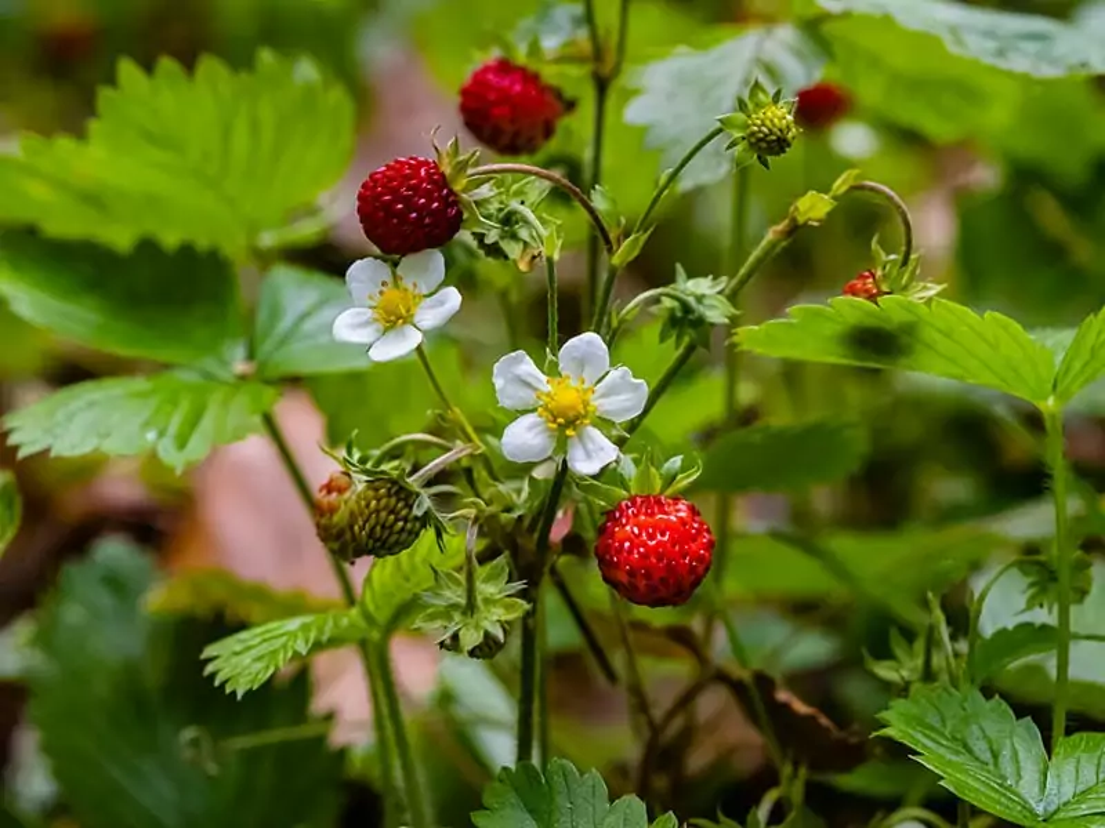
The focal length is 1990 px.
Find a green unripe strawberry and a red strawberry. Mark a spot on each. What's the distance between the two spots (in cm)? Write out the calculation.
Green unripe strawberry: pixel (368, 516), depth ≈ 20.4 cm
Red strawberry: pixel (655, 549), depth ≈ 19.7 cm
Offset across the image ≈ 2.9 cm
Depth offset = 20.4 - 19.7 = 0.7 cm
Distance = √(offset across the image² + depth offset²) = √(2.9² + 0.7²) = 3.0 cm
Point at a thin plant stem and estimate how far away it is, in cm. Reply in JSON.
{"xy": [1061, 566], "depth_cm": 22.1}
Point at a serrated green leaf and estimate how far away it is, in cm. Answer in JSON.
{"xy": [912, 341], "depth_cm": 21.9}
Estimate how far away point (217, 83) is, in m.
0.290
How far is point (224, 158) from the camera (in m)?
0.290
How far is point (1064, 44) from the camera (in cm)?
27.8
